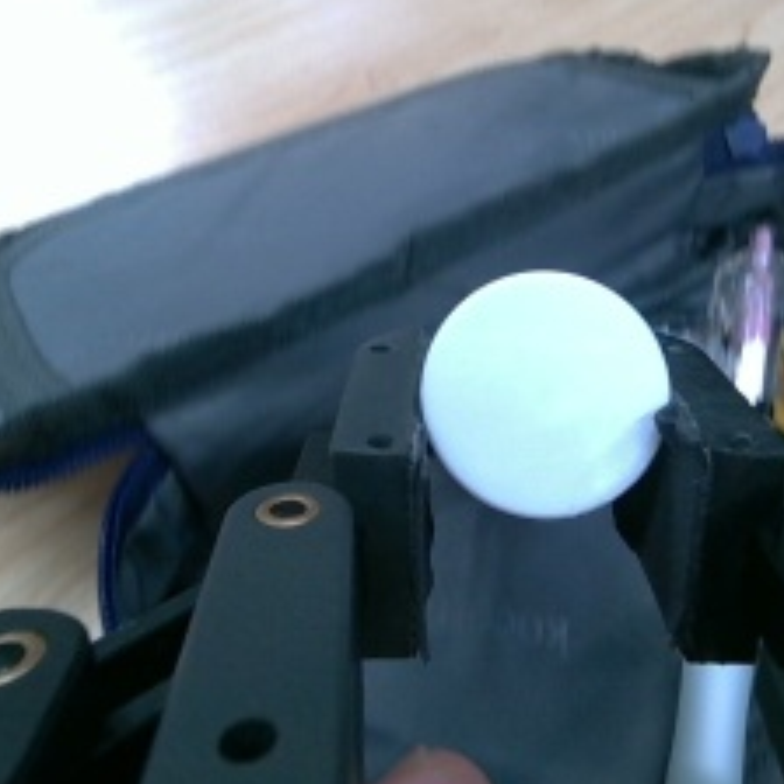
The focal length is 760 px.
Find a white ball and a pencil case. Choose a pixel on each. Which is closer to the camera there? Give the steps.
White ball: pixel (544, 369), depth ~ 9.1 cm
Pencil case: pixel (145, 330), depth ~ 14.5 cm
Depths: 9.1 < 14.5
Answer: white ball
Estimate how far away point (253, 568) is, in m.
0.07
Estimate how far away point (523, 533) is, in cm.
16.4
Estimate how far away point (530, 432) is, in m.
0.09
